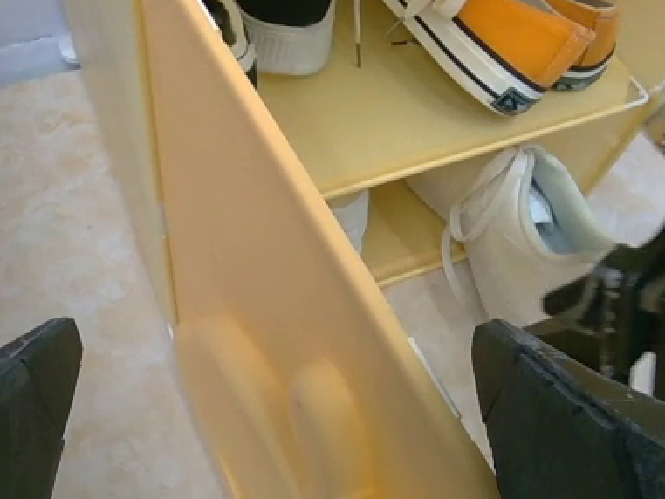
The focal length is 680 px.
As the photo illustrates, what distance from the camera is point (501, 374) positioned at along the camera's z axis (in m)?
0.13

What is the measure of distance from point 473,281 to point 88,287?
0.31m

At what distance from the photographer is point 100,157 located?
1.960 ft

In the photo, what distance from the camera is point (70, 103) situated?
625 millimetres

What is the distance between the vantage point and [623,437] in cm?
8.7

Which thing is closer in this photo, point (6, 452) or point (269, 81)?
point (6, 452)

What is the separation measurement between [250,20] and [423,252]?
0.826 ft

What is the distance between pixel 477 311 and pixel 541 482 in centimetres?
46.1

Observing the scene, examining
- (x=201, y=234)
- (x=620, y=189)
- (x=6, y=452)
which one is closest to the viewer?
(x=6, y=452)

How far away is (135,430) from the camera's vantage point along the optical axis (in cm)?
47.7

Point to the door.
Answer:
(299, 355)

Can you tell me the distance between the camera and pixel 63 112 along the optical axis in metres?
0.62

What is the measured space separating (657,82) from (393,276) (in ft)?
0.77

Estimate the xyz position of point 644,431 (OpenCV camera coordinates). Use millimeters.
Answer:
(38, 23, 87)

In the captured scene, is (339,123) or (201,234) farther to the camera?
(339,123)

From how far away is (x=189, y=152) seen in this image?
0.750ft

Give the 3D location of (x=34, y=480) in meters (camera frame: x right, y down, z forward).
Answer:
(-0.055, 0.043, 0.122)

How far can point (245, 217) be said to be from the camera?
19.7 cm
